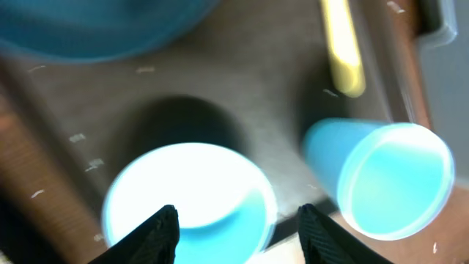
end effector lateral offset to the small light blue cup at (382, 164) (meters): right by 0.116
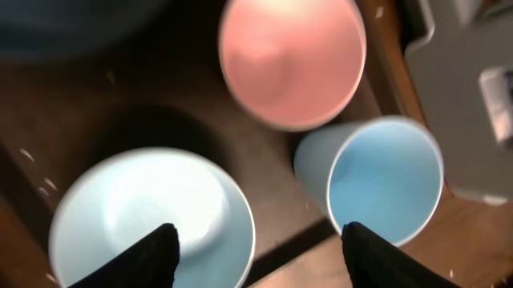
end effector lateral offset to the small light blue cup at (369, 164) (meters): right by 0.083
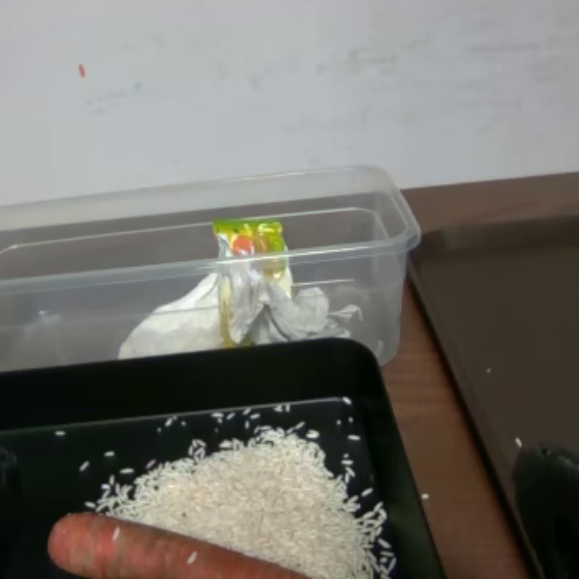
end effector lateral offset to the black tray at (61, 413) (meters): left by 0.129
